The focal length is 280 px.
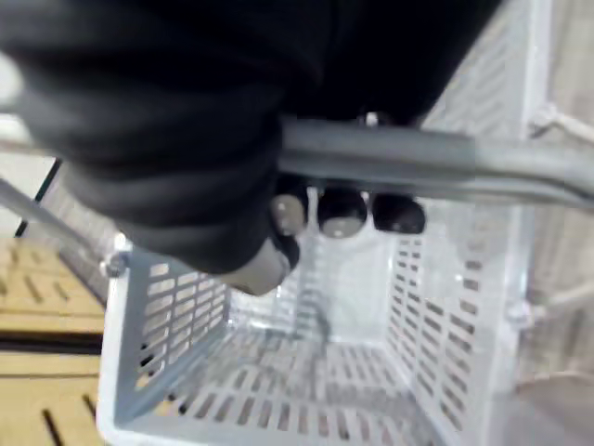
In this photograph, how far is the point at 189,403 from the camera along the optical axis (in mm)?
219

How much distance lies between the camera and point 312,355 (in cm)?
31.5

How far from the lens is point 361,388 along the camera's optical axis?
10.25 inches

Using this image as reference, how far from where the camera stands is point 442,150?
0.203 ft

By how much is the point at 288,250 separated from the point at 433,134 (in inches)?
2.28

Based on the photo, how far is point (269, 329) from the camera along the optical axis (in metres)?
0.36

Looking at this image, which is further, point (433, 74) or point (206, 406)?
point (206, 406)

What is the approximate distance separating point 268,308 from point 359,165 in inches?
12.53

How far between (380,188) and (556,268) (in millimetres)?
291

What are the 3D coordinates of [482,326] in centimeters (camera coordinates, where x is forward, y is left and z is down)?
(16.4, -11.3, 5.4)

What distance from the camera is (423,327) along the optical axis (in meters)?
0.25

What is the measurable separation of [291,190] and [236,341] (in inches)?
11.21

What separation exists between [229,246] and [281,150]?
0.98 inches

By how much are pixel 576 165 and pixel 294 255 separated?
81mm

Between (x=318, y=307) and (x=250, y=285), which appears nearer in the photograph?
(x=250, y=285)

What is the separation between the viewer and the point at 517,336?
0.481ft

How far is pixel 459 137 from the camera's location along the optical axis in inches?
2.50

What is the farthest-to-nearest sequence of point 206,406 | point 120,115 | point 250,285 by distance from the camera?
point 206,406 > point 250,285 > point 120,115

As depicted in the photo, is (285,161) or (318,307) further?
(318,307)

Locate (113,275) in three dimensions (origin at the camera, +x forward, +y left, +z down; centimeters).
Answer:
(17.2, 10.8, 2.5)

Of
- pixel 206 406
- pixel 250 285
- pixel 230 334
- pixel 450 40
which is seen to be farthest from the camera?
pixel 230 334

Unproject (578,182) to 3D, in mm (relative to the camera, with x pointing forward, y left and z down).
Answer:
(65, -68, -12)

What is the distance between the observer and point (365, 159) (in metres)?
0.06
